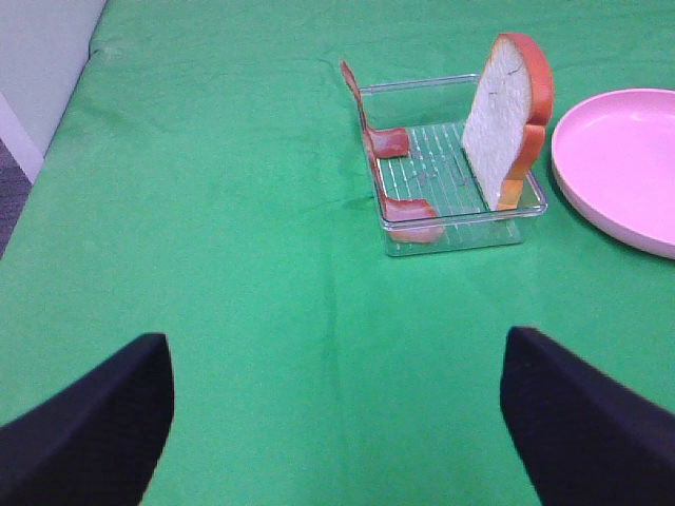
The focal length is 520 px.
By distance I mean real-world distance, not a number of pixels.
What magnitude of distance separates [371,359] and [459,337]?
6.9cm

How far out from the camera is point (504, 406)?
121mm

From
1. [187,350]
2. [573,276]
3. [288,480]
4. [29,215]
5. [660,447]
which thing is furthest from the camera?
[29,215]

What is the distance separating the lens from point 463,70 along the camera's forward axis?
624 millimetres

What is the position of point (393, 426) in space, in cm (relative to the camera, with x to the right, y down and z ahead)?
(3.9, 13.3, 35.3)

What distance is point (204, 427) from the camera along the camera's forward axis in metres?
0.359

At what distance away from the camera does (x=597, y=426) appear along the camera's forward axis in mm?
83

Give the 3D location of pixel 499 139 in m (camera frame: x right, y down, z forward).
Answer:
(0.138, -0.076, 0.441)

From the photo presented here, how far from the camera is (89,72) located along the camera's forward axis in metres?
0.656

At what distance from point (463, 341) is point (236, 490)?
0.188 metres

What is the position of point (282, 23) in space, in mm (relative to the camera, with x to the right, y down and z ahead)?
(-73, -282, 714)

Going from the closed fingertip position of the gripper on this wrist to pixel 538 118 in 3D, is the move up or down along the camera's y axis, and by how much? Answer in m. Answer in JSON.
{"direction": "up", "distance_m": 0.115}

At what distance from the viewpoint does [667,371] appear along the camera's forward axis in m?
0.370

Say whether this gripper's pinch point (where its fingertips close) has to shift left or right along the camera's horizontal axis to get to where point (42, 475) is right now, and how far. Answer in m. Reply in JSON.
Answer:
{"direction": "left", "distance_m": 0.039}

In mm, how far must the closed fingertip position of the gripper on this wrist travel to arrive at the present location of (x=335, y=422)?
256

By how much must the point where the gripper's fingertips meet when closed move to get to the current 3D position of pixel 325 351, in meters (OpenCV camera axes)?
(-0.008, 0.060, 0.271)

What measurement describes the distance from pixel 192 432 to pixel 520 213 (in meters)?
0.291

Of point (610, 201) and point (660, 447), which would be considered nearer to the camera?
point (660, 447)

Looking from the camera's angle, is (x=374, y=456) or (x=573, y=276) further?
(x=573, y=276)

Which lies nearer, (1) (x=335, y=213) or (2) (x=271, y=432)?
(2) (x=271, y=432)

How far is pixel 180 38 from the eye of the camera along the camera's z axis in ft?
2.293

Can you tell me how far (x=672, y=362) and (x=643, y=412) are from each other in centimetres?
35.7

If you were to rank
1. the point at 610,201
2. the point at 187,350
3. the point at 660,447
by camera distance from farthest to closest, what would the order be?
the point at 610,201 → the point at 187,350 → the point at 660,447

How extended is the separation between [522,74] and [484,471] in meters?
0.283

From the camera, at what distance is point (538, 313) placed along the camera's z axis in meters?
0.405

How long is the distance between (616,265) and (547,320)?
86 mm

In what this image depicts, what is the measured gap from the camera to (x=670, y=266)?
0.428 m
